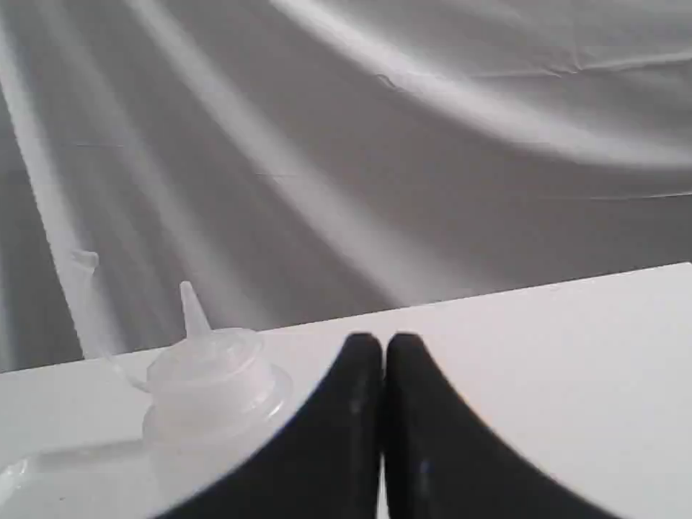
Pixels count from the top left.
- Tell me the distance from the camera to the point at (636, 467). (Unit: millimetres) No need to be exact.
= 424
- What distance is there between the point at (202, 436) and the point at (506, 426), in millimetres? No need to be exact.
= 272
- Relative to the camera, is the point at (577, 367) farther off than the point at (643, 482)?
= yes
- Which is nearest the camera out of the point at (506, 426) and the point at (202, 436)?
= point at (202, 436)
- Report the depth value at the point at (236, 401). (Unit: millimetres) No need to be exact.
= 292
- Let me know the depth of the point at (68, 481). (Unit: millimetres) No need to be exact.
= 505
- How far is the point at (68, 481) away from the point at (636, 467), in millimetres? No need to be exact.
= 411
